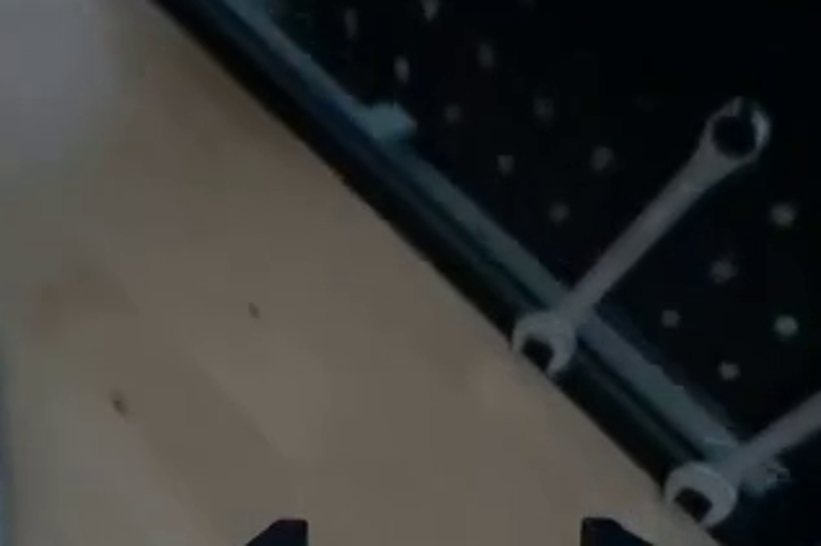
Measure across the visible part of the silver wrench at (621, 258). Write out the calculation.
Physical size ~ 12.5 cm
Edge pixels: (542, 343), (761, 111)
Size in pixels = sqrt((761 - 542)**2 + (343 - 111)**2) = 319 px
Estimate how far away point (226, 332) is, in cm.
34.5
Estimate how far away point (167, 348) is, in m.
0.33
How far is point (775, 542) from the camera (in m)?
0.36
